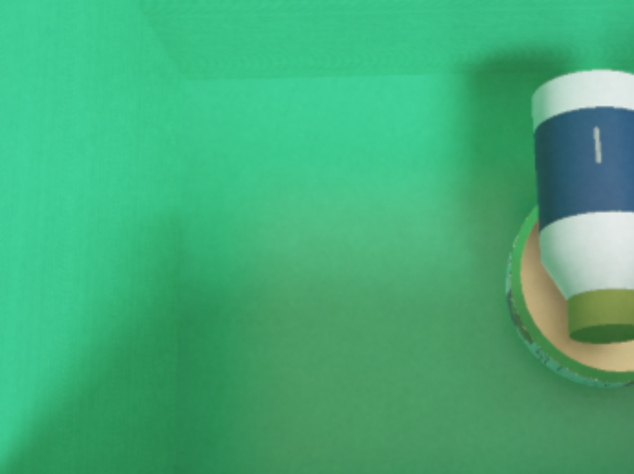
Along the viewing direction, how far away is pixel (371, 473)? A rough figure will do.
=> Approximately 471 mm
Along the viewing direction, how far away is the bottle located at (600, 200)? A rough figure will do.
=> Approximately 399 mm
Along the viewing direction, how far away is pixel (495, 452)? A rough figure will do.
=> Approximately 468 mm
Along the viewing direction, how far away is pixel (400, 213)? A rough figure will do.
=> Approximately 492 mm
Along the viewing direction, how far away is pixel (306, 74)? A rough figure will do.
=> Approximately 504 mm
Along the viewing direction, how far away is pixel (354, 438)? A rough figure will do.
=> Approximately 475 mm
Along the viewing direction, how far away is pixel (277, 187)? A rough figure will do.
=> Approximately 499 mm
